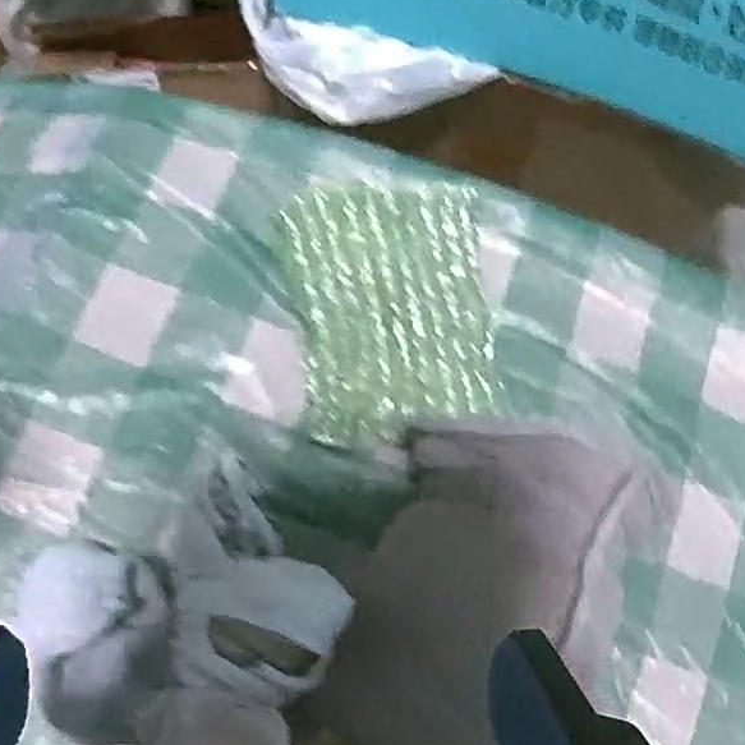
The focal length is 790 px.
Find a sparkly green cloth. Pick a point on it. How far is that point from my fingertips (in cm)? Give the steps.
Where the fingertips would meet: pixel (264, 659), depth ≈ 12.9 cm
Sparkly green cloth: pixel (378, 263), depth ≈ 28.7 cm
Ahead = object depth − fingertip depth = 28.7 − 12.9 = 15.8 cm
Right of the fingertips ≈ 4.4 cm
Down from the fingertips ≈ -10.3 cm
Total distance = √(ahead² + right² + down²) = √(15.8² + 4.4² + (-10.3)²) = 19.4 cm
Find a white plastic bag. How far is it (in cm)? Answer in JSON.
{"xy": [343, 73], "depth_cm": 42.8}
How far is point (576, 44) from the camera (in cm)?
38.5
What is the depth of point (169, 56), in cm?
72.1
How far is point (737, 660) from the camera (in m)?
0.252
